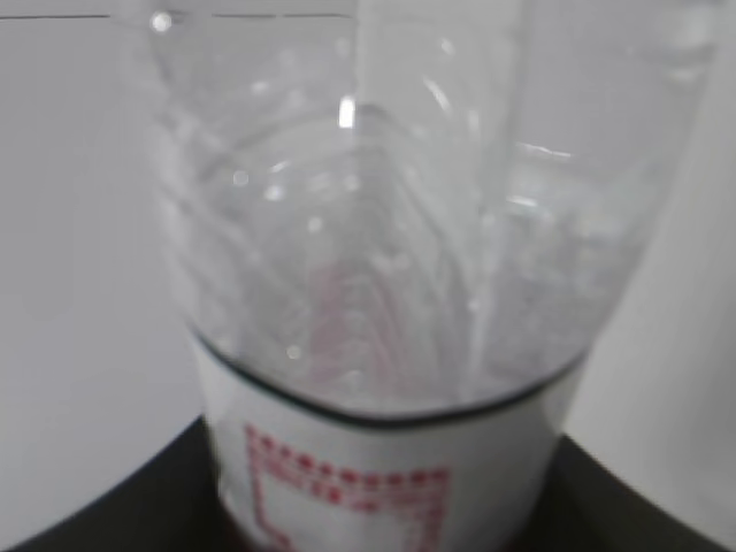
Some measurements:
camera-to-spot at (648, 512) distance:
0.08 m
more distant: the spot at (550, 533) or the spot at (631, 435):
the spot at (631, 435)
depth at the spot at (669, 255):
0.25 m
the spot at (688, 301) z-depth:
0.24 m
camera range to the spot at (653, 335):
0.26 m
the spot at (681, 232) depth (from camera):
0.24 m
